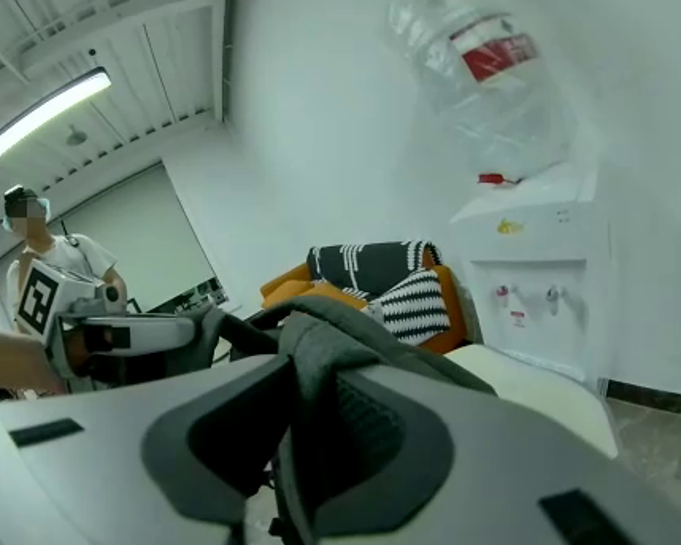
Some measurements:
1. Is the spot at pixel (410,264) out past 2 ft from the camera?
yes
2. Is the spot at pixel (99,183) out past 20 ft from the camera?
no
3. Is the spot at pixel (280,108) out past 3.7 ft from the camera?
yes
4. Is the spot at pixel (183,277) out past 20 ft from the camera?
no
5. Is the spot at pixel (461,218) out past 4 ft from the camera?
no
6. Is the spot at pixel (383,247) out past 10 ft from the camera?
no
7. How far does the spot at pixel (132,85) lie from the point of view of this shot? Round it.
The spot at pixel (132,85) sits about 4 ft away.
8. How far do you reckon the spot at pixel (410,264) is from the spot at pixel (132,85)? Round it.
~9 ft
